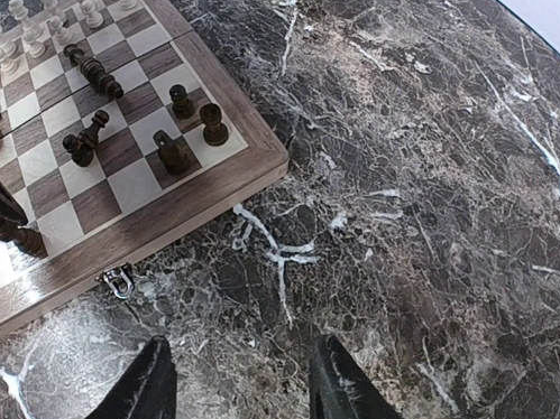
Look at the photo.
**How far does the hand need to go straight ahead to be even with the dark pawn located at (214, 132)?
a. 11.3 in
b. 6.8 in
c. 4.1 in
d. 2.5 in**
b

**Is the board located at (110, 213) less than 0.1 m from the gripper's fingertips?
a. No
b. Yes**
a

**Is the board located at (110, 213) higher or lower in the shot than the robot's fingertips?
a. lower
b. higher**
b

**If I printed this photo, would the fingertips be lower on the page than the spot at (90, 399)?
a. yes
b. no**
b

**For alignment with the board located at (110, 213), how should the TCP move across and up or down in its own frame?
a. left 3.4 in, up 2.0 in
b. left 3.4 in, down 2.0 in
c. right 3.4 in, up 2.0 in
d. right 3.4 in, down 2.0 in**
b

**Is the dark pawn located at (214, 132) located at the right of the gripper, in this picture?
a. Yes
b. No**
b

